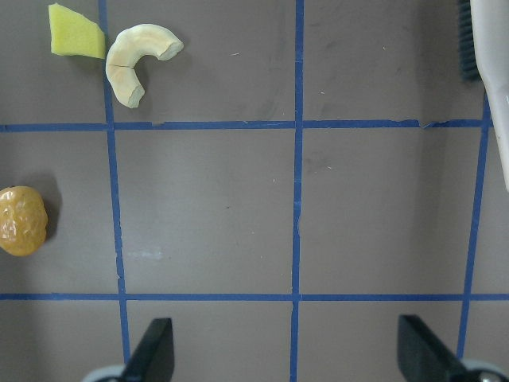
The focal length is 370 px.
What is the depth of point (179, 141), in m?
0.483
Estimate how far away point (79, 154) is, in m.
0.489
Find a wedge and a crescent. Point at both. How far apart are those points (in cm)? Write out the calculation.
Wedge: at (75, 33), depth ≈ 43.8 cm
Crescent: at (136, 56), depth ≈ 44.7 cm
Difference in the image plane ≈ 7.4 cm
Depth difference = 44.7 - 43.8 = 0.9 cm
Distance = sqrt(difference in the image plane^2 + depth difference^2) = sqrt(7.4^2 + 0.9^2) = 7.5 cm
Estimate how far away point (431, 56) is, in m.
0.455
